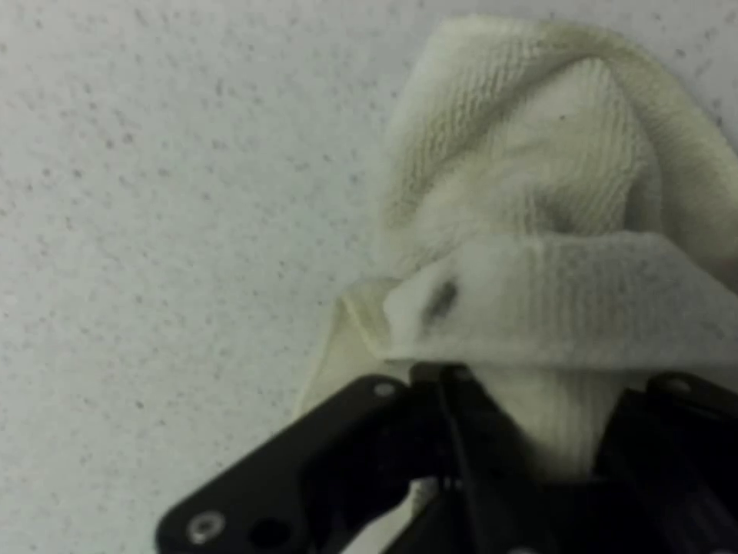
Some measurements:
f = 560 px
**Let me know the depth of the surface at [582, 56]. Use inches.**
Approximately 5.5 inches.

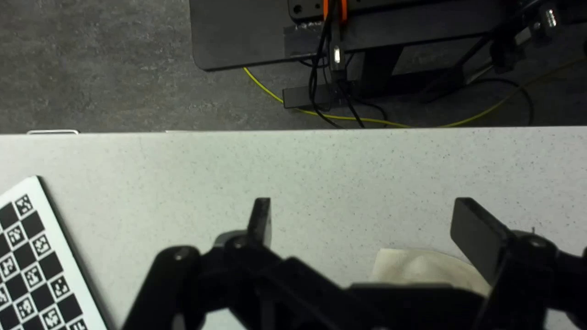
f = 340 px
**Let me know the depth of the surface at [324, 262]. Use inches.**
Approximately 15.4 inches.

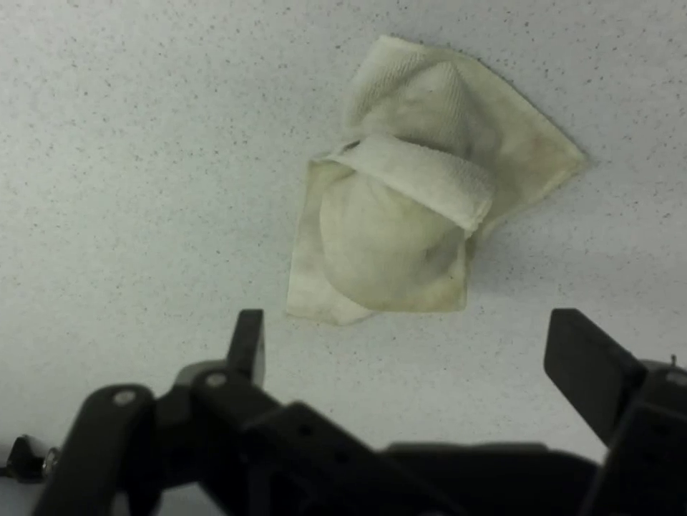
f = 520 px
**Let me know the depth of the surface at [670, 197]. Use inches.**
Approximately 14.2 inches.

